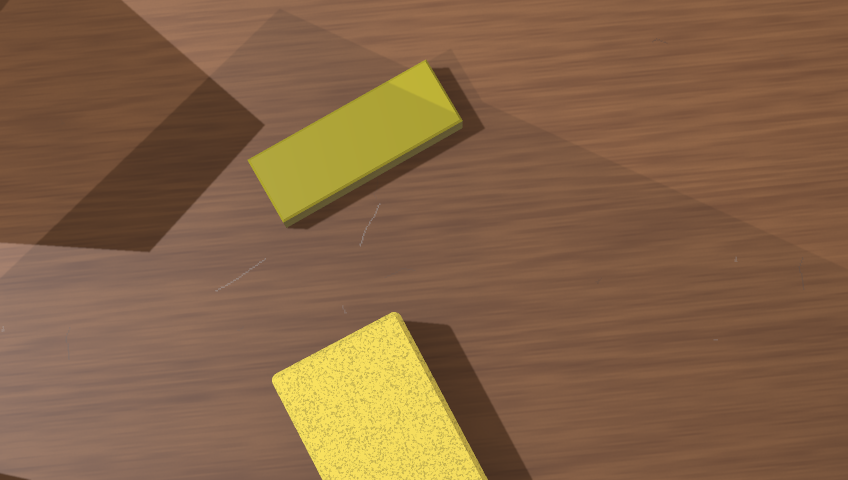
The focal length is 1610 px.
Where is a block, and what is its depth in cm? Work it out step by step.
Position in the image: (356, 143)
Opposite edges: (267, 193), (445, 92)
Apparent size = √((445 - 267)² + (193 - 92)²) = 205 px
Actual size ≈ 8.4 cm
Depth = focal length × actual size / apparent size = 1610 × 8.4 / 205 = 66.0 cm
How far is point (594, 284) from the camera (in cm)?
66.3
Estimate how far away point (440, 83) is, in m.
0.660
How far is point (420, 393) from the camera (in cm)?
62.3
